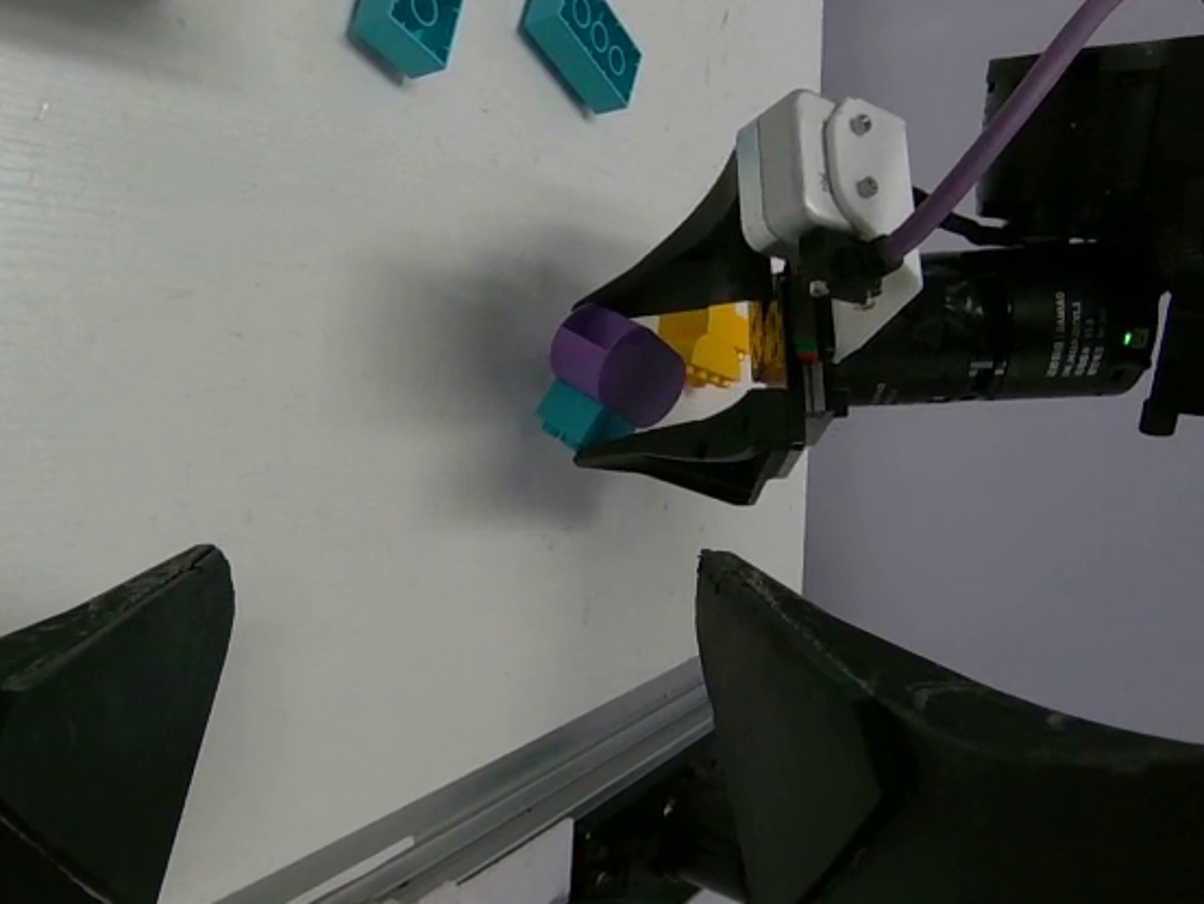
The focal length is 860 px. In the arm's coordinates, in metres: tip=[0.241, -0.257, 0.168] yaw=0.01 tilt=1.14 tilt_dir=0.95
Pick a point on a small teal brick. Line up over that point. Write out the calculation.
Small teal brick: at (573, 27)
Going straight down, the gripper lands at: (51, 510)
Gap right in the picture ≈ 0.218 m
Gap up in the picture ≈ 0.204 m
Picture right, in the arm's axes = (cos(yaw), sin(yaw)) = (cos(0.01), sin(0.01)) = (1.000, 0.010)
Picture up, in the arm's axes = (-sin(yaw), cos(yaw)) = (-0.010, 1.000)
Move = gap right * picture right + gap up * picture up = 0.218 * (1.000, 0.010) + 0.204 * (-0.010, 1.000) = (0.216, 0.206) m
New position = tip + move = (0.241, -0.257) + (0.216, 0.206) = (0.457, -0.051) m
Length of the move = sqrt(0.216^2 + 0.206^2) = 0.298 m
Lined up before moving (within 0.02 m)? 0.298 >= 0.02, so no
